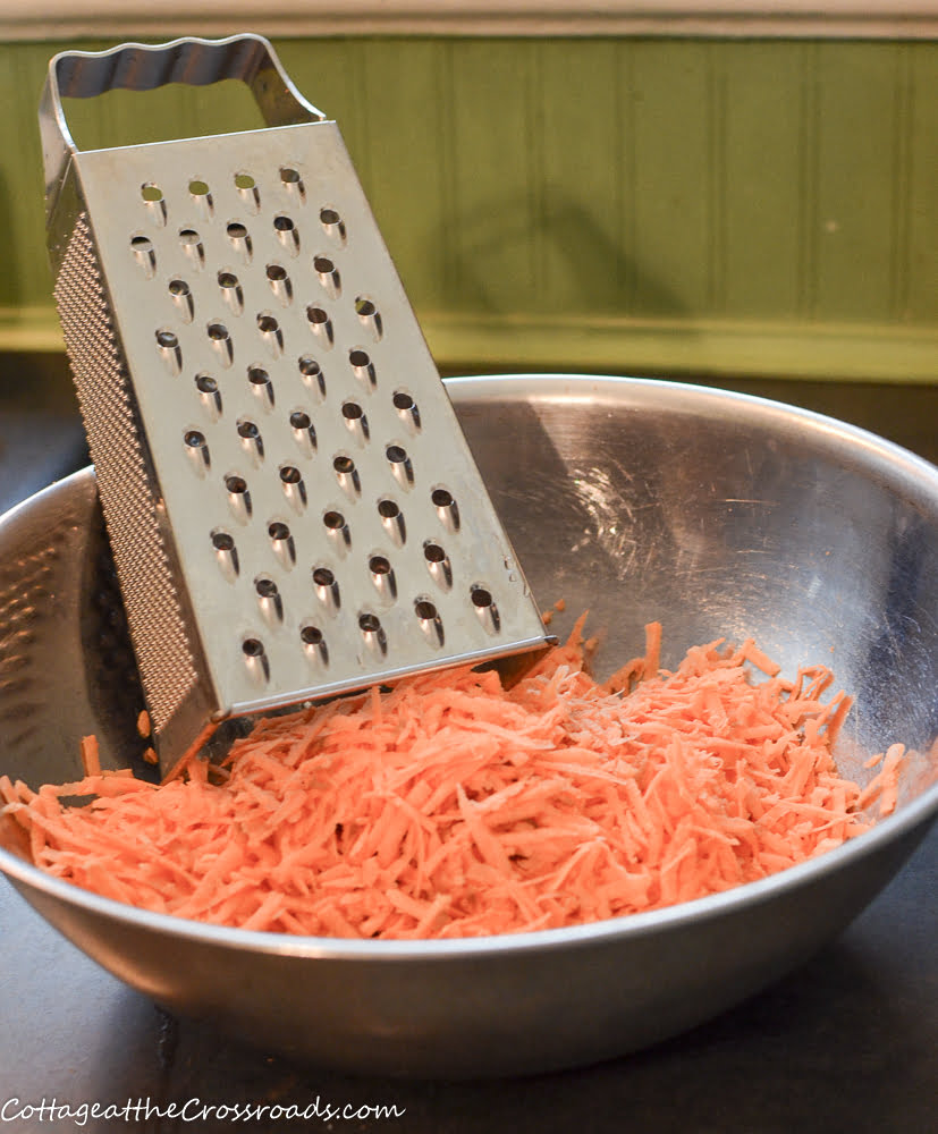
[INFO] the stainless steel grater seen at 261,409 to the grater handle seen at 157,75 dist: 0.130 m
[INFO] the stainless steel grater seen at 261,409 size along longest axis: 0.213 m
[INFO] the stainless steel grater seen at 261,409 width, estimated: 0.109 m
